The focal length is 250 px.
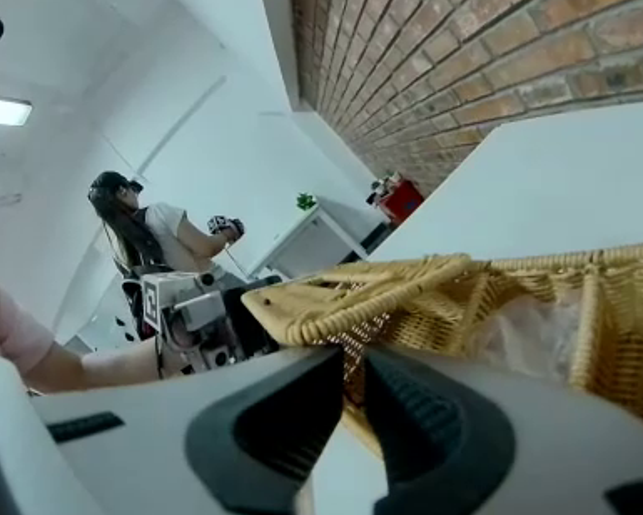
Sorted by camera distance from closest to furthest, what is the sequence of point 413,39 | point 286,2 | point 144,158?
point 413,39 → point 286,2 → point 144,158

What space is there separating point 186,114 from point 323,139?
1235 millimetres

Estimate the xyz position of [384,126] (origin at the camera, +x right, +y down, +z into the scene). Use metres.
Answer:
(0.265, -0.560, 0.964)

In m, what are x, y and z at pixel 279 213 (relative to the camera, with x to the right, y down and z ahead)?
(-0.370, -0.382, 2.194)

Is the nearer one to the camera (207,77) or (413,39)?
(413,39)

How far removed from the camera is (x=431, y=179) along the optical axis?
1021 mm

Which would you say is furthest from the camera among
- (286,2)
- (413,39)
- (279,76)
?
(279,76)

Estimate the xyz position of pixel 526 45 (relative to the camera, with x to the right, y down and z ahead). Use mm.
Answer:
(303, -310, 223)

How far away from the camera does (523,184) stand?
10.71 inches

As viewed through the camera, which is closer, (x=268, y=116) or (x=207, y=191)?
(x=268, y=116)

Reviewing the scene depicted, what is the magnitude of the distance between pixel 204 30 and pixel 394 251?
255.8 centimetres

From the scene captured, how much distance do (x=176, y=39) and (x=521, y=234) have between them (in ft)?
9.233

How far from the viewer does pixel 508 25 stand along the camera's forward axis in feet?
0.719

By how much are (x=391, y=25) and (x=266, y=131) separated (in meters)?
1.728

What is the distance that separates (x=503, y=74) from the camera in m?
0.304

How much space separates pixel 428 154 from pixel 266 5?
0.751 meters

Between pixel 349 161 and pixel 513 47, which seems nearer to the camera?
pixel 513 47

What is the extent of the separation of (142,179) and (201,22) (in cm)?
148.3

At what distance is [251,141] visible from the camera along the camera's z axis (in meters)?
1.978

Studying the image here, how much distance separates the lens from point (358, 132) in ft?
4.493

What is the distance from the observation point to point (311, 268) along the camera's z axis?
7.037ft

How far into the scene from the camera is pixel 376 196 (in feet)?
5.013

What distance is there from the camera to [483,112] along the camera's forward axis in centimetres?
43.1
